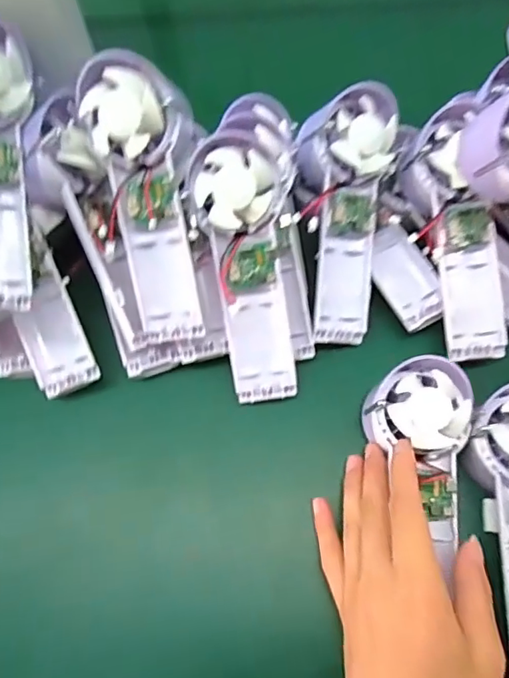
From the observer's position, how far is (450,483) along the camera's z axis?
327 mm

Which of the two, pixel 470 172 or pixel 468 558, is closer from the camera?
pixel 468 558

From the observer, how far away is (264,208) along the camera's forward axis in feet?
1.11

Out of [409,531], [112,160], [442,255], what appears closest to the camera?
[409,531]

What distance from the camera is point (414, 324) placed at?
1.248 ft

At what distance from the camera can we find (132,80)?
1.016 ft

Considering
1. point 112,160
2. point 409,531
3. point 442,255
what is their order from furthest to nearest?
point 442,255 > point 112,160 > point 409,531

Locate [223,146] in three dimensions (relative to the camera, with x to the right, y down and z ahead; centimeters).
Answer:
(-2.0, -12.5, 34.3)

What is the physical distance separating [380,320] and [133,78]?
0.761 feet

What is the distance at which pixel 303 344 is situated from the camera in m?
0.38

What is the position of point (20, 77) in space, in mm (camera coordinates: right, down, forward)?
(-147, -164, 332)

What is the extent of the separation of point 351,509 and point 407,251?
0.20 m

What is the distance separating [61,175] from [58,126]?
0.101 feet

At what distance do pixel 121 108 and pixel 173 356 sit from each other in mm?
164

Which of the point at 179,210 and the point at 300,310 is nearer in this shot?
the point at 179,210

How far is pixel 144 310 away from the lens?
0.36 m

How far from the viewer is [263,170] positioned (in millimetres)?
325

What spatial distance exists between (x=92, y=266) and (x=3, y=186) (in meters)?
0.07

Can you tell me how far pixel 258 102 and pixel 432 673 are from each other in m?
0.40

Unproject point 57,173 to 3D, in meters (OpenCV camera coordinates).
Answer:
(-0.130, -0.109, 0.349)

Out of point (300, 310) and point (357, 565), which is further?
point (300, 310)

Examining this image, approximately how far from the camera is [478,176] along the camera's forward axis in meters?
0.35

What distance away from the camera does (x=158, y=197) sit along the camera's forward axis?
0.34 meters
